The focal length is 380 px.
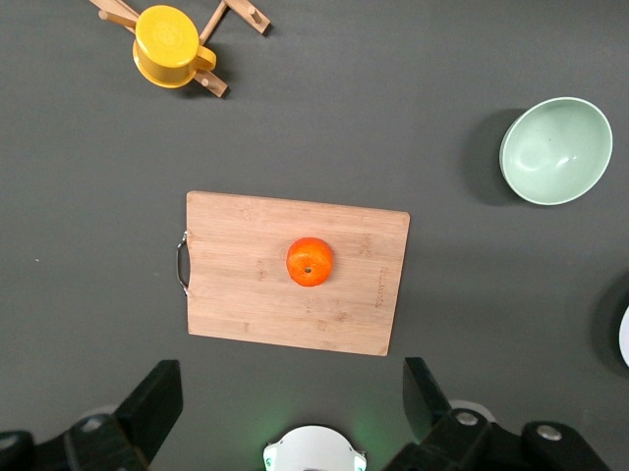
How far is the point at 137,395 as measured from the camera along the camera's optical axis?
0.122 meters

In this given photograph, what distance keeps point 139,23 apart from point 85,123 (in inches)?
8.65

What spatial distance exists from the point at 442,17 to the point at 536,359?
53.9 centimetres

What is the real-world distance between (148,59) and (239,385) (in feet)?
1.697

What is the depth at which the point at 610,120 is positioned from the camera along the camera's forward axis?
20.27 inches

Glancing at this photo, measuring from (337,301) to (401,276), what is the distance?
10.7cm

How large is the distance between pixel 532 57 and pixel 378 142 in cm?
22.7

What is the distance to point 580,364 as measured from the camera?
0.615 meters

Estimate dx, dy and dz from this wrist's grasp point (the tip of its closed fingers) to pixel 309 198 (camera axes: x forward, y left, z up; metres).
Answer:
(0.403, 0.002, 0.123)

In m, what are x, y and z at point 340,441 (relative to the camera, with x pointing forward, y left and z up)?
(0.682, -0.042, -0.364)

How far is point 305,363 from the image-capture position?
2.106 ft

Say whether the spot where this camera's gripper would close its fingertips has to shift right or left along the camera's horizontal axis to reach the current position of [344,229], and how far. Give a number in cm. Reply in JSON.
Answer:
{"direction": "right", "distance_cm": 5.0}

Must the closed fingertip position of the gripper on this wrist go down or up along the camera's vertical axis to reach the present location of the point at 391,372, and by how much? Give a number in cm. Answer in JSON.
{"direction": "down", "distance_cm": 16.1}

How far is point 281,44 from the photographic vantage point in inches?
20.23

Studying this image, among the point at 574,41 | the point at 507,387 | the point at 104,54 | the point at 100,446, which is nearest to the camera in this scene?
the point at 100,446

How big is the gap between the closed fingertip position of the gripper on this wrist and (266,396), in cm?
54.9

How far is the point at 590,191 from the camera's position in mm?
542

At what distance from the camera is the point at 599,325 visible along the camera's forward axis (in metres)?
0.595

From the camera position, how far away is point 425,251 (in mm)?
579

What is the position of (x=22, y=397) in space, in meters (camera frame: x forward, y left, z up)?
(0.696, 0.543, -0.292)

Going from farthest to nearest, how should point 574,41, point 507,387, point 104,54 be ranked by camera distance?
point 507,387 → point 104,54 → point 574,41

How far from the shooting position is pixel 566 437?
0.095 meters

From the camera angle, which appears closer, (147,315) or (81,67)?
(81,67)

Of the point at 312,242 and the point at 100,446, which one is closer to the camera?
the point at 100,446

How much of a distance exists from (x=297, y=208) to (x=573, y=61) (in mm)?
419

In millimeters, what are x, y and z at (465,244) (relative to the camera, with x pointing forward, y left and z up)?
(572, -223, -8)
